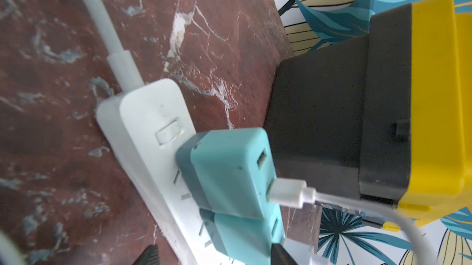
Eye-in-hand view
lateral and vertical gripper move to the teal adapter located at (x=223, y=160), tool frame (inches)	0.2 right, 1.8 up
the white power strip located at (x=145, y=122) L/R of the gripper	left
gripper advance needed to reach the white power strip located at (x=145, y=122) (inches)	0.9
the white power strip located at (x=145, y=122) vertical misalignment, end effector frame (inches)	2.3 up
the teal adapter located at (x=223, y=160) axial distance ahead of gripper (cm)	0.8
